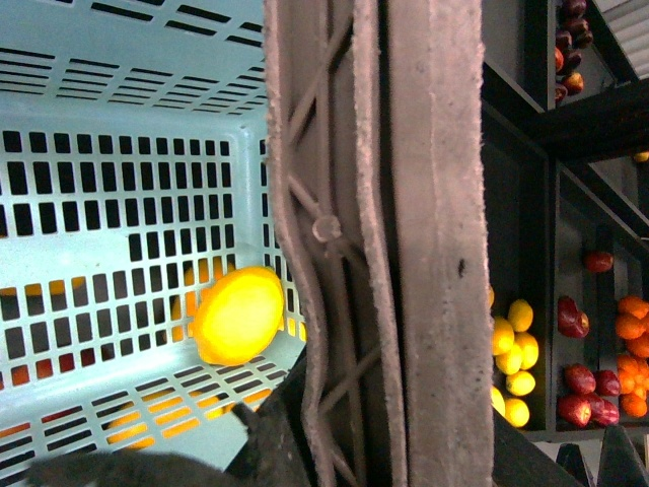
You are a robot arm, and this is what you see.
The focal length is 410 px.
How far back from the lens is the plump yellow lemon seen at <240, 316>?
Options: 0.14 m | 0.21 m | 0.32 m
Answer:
0.32 m
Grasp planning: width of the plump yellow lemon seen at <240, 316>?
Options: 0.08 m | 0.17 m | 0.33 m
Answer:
0.08 m
